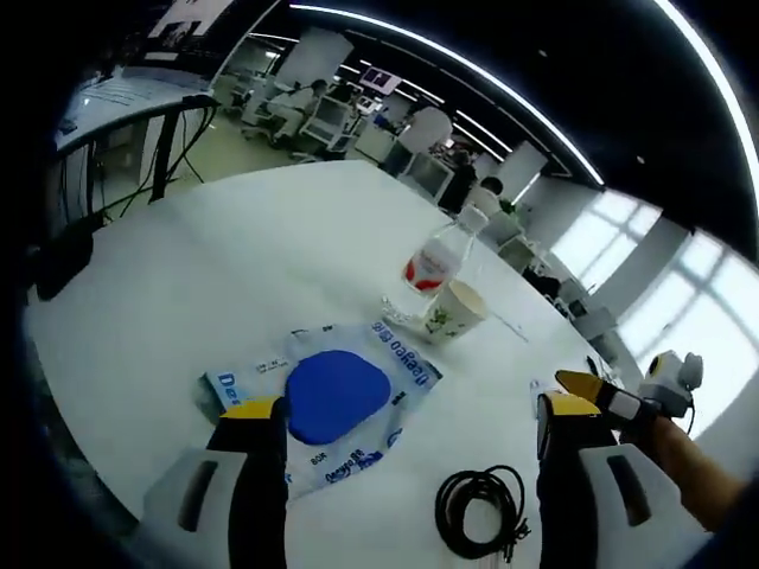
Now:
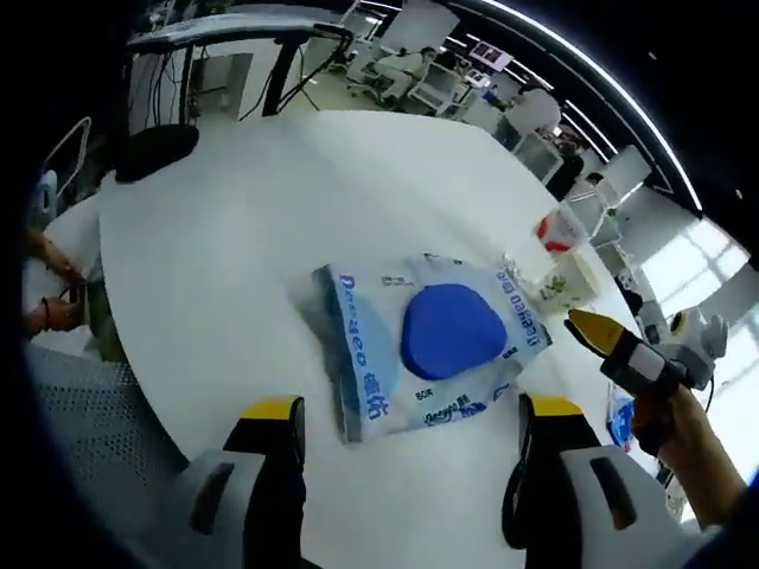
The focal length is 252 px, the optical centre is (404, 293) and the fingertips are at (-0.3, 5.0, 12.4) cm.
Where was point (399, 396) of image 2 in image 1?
[296, 465]
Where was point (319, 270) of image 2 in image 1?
[202, 377]
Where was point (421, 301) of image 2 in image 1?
[297, 376]
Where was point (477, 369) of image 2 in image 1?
[365, 423]
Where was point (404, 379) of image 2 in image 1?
[298, 449]
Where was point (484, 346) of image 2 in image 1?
[368, 400]
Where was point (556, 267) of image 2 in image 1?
[435, 300]
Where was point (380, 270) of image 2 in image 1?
[253, 361]
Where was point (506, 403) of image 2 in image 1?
[403, 446]
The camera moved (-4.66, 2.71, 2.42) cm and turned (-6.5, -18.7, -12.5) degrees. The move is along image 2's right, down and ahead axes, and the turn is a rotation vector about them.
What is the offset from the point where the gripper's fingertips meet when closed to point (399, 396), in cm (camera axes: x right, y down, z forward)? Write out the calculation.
Same point in image 1: (296, 465)
Lens distortion: too large to triangulate
Depth by eye ≈ 14.5 cm
Right of the camera ≈ -0.3 cm
Down from the camera ≈ 6.3 cm
From the fingertips = (right, down, depth) - fingertips = (-0.3, 6.3, 14.5) - (-0.3, 5.0, 12.4) = (0.0, 1.3, 2.1) cm
Between the fingers? no
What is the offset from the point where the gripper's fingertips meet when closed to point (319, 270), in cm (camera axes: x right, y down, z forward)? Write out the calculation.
Same point in image 1: (202, 377)
Lens distortion: too large to triangulate
Depth by eye ≈ 14.1 cm
Right of the camera ≈ -5.0 cm
Down from the camera ≈ -1.3 cm
From the fingertips = (right, down, depth) - fingertips = (-5.0, -1.3, 14.1) - (-0.3, 5.0, 12.4) = (-4.7, -6.3, 1.7) cm
Between the fingers? no
